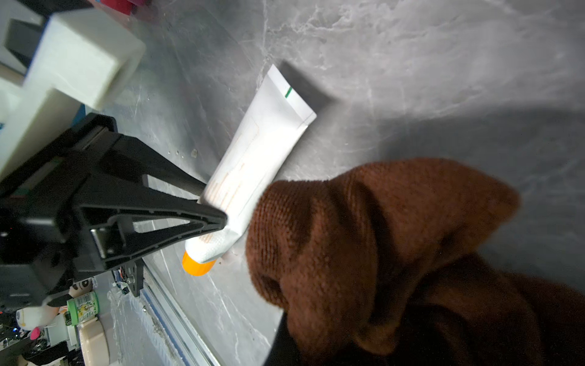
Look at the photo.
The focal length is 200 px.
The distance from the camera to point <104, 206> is 115 millimetres.
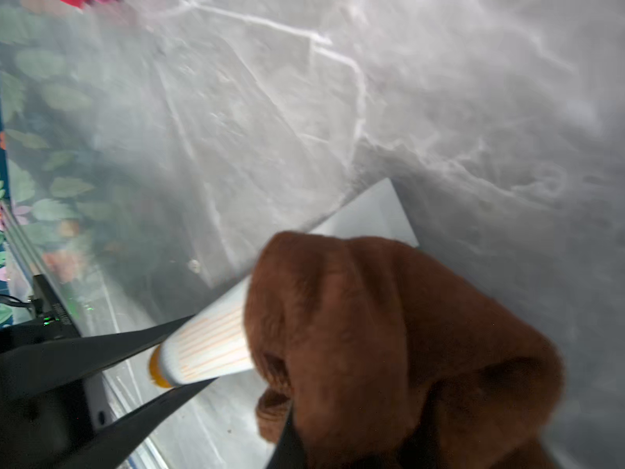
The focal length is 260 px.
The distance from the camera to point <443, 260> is 89 millimetres.
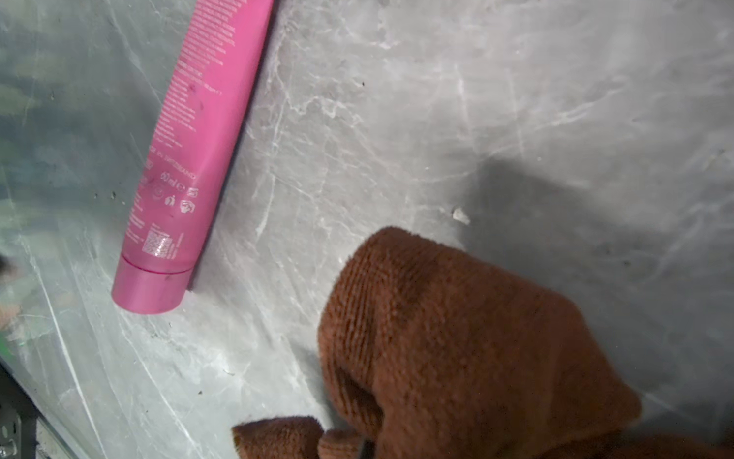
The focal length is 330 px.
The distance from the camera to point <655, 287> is 81 millimetres.
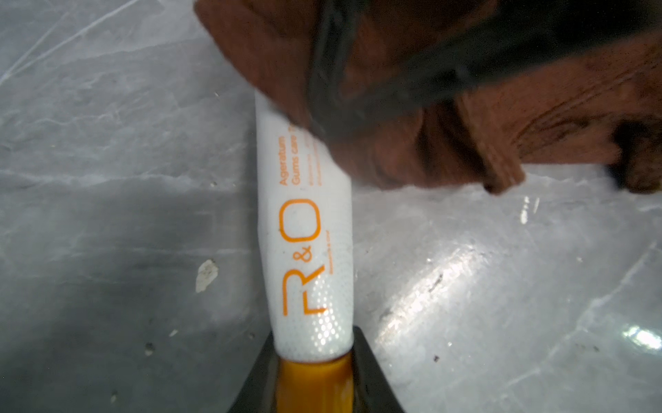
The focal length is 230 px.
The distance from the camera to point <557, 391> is 101 millimetres.
